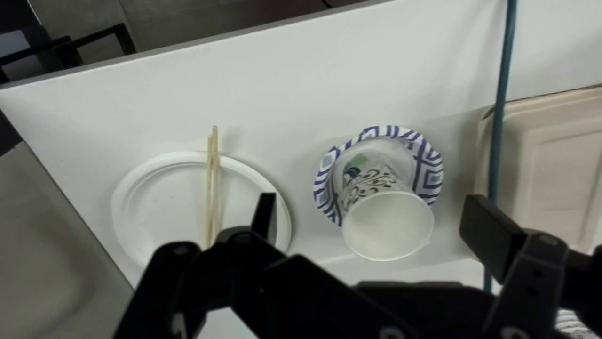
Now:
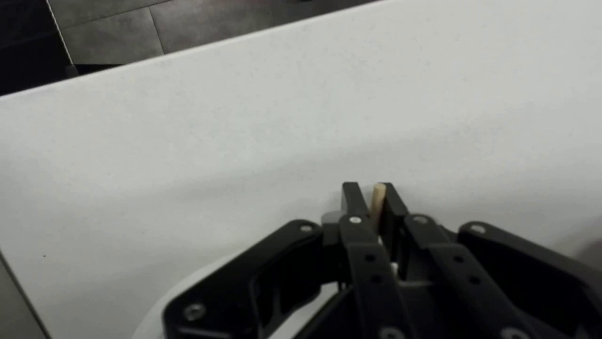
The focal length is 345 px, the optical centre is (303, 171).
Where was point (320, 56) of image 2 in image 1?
[185, 66]
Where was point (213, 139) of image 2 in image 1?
[140, 104]
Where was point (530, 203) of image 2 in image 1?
[296, 132]
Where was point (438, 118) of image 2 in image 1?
[246, 94]
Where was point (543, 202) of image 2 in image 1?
[301, 132]
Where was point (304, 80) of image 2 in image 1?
[180, 76]
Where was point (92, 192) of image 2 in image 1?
[83, 129]
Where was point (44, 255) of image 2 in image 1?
[62, 160]
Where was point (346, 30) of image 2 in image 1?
[196, 54]
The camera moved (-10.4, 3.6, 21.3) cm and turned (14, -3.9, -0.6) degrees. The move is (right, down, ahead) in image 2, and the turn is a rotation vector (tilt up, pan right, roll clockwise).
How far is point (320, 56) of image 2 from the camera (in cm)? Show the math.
Same point in image 1: (185, 66)
Lens distortion: small
With the camera's turn undone = (185, 66) rotated by (-14, 3.9, 0.6) degrees = (216, 154)
Disparity in x = 216 - 320 = -104 px
Pixels from centre = 216 - 303 = -87 px
Depth = (focal length × move right - pixels from centre × move ahead) / disparity = (345 × (-10.4) - (-87) × 21.3) / (-104) = (-3588 - (-1853.1)) / (-104) = -1734.9 / (-104) = 16.7 cm
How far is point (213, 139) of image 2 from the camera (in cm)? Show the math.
Same point in image 1: (140, 104)
Lens distortion: small
With the camera's turn undone = (140, 104) rotated by (-14, 3.9, 0.6) degrees = (171, 188)
Disparity in y = 188 - 139 = 49 px
Pixels from centre = 188 - 171 = 17 px
Depth = (focal length × move down - pixels from centre × move ahead) / disparity = (345 × 3.6 - 17 × 21.3) / 49 = (1242 - 362.1) / 49 = 879.9 / 49 = 18.0 cm
